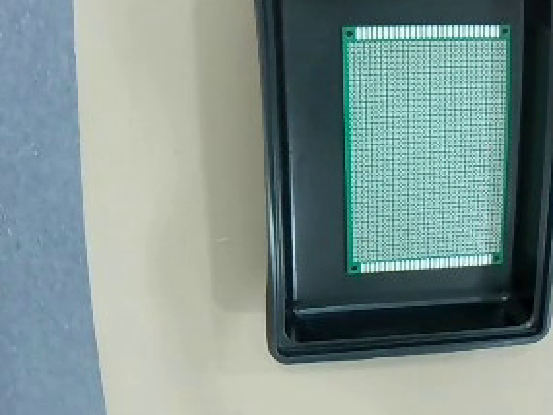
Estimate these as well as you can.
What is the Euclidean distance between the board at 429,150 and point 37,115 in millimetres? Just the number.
985

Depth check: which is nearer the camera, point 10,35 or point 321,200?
point 321,200

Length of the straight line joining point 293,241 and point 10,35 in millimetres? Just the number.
969

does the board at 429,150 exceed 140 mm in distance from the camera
Yes.

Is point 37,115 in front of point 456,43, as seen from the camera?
No.

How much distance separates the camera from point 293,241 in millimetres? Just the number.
333

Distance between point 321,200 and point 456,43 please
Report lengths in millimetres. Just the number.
98

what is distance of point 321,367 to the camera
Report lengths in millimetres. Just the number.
360

